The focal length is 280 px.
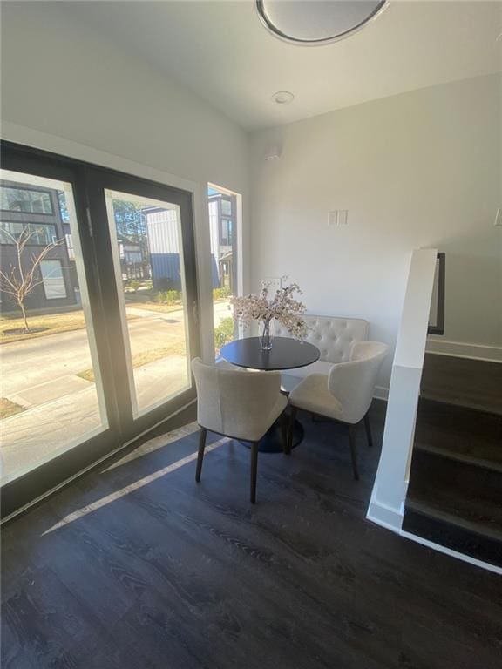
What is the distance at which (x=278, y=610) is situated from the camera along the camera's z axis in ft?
4.12

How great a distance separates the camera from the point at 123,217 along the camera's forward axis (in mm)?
2133

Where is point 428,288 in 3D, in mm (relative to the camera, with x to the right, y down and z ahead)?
(1088, -281, 1697)

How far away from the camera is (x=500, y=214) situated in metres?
2.20

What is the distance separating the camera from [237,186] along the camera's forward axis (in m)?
3.24

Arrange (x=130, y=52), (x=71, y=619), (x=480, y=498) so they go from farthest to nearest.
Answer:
(x=130, y=52)
(x=480, y=498)
(x=71, y=619)

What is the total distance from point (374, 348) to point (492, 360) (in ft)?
4.04

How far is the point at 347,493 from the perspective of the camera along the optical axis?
73.0 inches

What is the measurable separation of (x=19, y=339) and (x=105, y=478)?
3.68 feet

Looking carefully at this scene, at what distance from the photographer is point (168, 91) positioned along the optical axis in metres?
2.27

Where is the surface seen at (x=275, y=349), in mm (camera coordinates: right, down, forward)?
(214, 131, 2379)

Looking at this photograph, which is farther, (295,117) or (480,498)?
(295,117)

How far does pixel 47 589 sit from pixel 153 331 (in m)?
1.74

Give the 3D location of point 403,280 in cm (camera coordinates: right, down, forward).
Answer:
(154, -55, 280)

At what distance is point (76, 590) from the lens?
1.34 meters

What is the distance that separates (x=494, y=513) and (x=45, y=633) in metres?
2.25

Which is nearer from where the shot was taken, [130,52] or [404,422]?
[404,422]

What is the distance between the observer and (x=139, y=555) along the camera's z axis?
4.88 feet

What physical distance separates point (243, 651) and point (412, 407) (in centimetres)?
132

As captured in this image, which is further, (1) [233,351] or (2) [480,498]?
(1) [233,351]

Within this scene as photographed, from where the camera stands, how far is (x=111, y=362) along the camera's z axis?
7.02ft

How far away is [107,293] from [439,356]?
9.31ft

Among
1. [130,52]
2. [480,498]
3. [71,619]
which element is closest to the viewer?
[71,619]
